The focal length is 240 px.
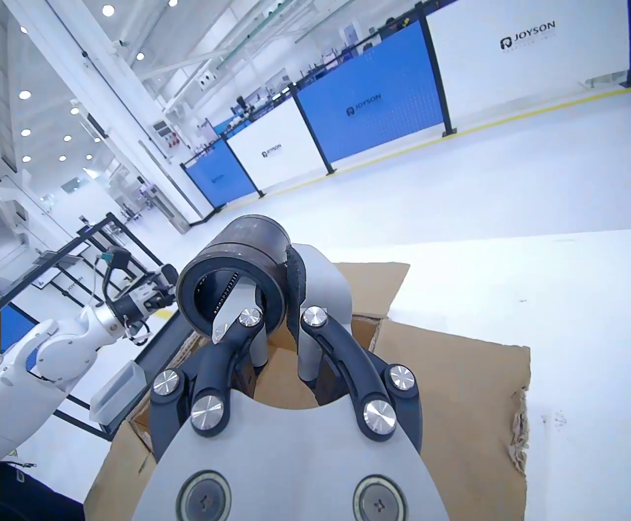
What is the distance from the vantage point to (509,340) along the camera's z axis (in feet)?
0.99

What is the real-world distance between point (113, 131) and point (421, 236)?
4512mm

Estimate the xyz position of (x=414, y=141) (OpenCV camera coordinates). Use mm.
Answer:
(1255, -1246, 2579)

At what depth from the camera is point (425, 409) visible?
0.17 meters

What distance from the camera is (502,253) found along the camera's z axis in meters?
0.40

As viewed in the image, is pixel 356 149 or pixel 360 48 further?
pixel 356 149

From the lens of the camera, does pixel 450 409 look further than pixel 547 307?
No

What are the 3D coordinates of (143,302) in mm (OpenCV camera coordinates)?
(-305, 94, 454)

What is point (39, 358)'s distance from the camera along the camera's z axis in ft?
1.12

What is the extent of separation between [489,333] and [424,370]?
209mm

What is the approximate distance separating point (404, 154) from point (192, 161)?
11.340ft

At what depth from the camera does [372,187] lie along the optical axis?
2304mm

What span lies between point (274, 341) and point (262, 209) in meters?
3.25

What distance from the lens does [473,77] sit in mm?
1936

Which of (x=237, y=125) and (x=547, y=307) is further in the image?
(x=237, y=125)

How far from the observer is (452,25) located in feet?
5.79

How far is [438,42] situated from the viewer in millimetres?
1883
